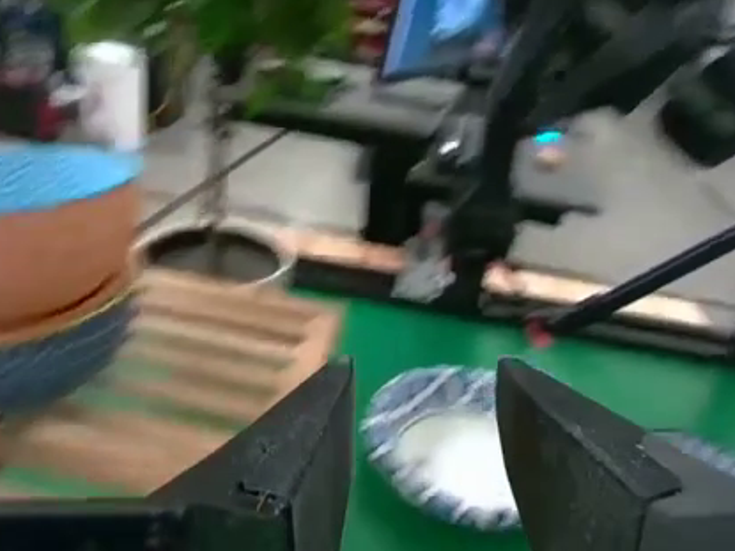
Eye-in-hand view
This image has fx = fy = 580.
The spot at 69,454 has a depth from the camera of 24cm.
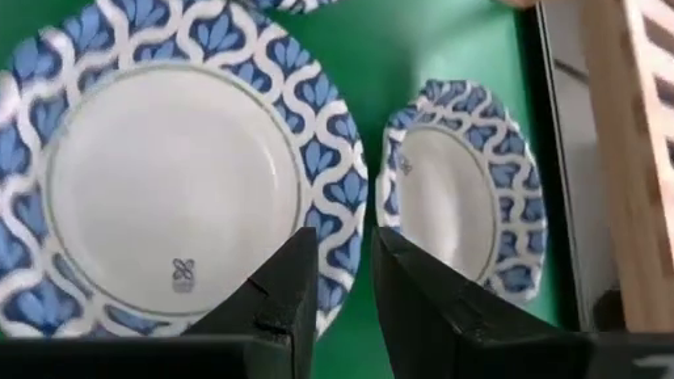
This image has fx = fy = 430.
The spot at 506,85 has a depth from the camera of 44cm.
